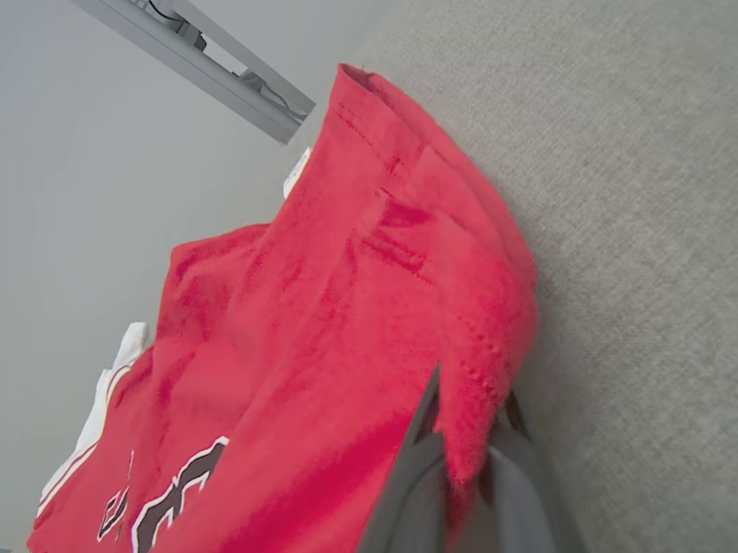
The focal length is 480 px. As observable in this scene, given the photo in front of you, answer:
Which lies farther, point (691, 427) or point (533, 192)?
point (533, 192)

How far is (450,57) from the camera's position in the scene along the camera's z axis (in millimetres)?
210

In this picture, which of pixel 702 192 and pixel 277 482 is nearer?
pixel 702 192

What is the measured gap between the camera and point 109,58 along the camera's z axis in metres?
0.570

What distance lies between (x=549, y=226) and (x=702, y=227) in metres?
0.039

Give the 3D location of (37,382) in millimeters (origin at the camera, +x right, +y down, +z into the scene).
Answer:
(-468, 153, 767)

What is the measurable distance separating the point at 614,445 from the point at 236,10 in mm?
610

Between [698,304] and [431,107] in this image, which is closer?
[698,304]

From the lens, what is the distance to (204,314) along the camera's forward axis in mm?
273

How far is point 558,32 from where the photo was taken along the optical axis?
0.514 ft

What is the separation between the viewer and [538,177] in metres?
0.135

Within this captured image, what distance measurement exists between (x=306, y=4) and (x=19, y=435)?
757 mm

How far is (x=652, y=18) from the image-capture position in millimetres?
126

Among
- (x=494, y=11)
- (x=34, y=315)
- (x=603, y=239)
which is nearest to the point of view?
(x=603, y=239)

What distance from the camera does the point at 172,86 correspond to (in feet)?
1.957

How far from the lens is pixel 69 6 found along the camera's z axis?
1.765 ft

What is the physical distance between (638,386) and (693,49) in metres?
0.091

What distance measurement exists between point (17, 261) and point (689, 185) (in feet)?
2.490

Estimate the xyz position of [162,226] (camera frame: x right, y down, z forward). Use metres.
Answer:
(-0.264, -0.064, 0.683)

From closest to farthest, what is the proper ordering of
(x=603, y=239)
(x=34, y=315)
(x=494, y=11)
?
(x=603, y=239), (x=494, y=11), (x=34, y=315)

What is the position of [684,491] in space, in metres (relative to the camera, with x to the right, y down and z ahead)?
(0.057, 0.040, 0.077)

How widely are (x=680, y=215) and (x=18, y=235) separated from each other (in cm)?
73.6

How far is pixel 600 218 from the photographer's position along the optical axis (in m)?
0.113
